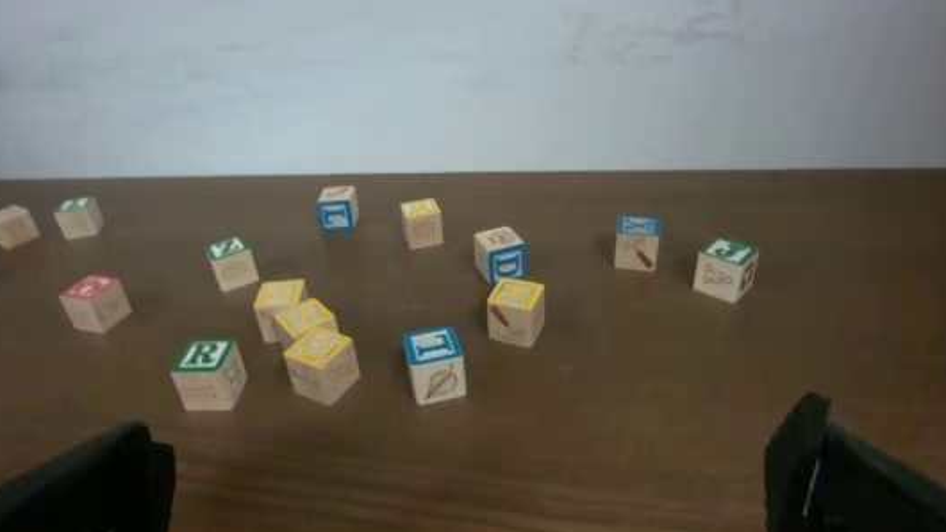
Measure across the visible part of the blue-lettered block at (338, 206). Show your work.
Physical size ≈ 4.2 cm
Endpoints: (338, 186), (338, 231)
Size in the image = 231 - 186 = 45 px
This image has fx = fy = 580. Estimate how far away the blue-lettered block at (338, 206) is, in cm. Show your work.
Depth = focal length × physical size / size in the image = 580 × 4.2 / 45 = 54.1 cm
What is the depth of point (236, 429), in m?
0.336
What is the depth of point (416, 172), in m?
0.657
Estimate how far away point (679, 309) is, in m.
0.401
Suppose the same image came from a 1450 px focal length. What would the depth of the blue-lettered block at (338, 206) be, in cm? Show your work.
Depth = focal length × physical size / size in the image = 1450 × 4.2 / 45 = 135.3 cm
